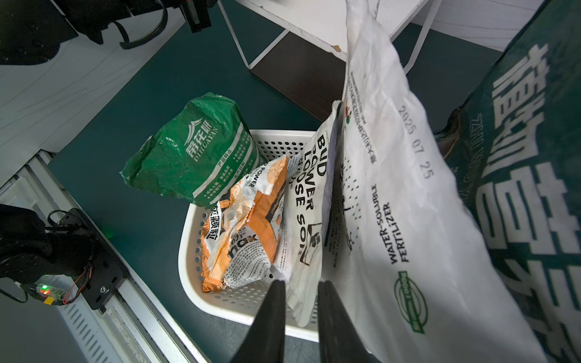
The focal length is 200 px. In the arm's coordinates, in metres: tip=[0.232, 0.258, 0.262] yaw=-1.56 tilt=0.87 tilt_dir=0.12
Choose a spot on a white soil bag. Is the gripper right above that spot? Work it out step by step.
White soil bag: at (306, 195)
Spot straight below the gripper: (308, 285)
Offset right in the image ≈ 0.000 m
Offset up in the image ≈ 0.071 m
Image right, in the arm's axes = (cos(yaw), sin(yaw)) = (cos(-1.56), sin(-1.56)) = (0.011, -1.000)
Image up, in the arm's axes = (-sin(yaw), cos(yaw)) = (1.000, 0.011)
Move = offset right × image right + offset up × image up = 0.000 × (0.011, -1.000) + 0.071 × (1.000, 0.011) = (0.071, 0.001) m
Target = tip + move = (0.232, 0.258) + (0.071, 0.001) = (0.303, 0.259) m
Length of the move = √(0.071² + 0.001²) = 0.071 m
Lined up (within 0.02 m)? 0.071 ≥ 0.02, so no
